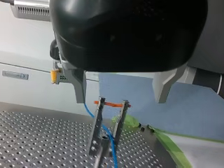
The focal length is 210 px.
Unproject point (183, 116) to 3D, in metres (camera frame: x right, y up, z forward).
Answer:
(0.281, -0.129, 0.853)

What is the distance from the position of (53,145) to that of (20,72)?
69.1cm

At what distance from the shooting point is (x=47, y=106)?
106.3 centimetres

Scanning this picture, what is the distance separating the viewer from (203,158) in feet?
1.761

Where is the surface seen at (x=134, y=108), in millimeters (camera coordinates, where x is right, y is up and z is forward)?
(87, -95, 837)

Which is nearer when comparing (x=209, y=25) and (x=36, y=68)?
(x=36, y=68)

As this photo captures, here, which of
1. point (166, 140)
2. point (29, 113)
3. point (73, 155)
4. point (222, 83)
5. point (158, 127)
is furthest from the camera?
point (222, 83)

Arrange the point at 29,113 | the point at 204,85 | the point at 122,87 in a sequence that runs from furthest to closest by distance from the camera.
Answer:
the point at 204,85, the point at 122,87, the point at 29,113

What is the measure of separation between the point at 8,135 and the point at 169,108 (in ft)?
2.156

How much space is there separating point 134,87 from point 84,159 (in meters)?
0.646

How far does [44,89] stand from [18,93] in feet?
0.411

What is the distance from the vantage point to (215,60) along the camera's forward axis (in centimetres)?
112.4

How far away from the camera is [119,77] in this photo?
1.066m

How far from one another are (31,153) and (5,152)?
4.4 cm

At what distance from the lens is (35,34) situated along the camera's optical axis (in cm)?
121.3

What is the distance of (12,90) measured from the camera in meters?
1.018

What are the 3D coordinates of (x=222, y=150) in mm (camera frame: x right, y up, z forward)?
(324, -194, 631)

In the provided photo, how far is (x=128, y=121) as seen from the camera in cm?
62.9

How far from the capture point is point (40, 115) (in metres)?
0.552

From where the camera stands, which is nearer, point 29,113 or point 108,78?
point 29,113

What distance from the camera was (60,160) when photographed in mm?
375

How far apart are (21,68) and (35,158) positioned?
0.731 metres
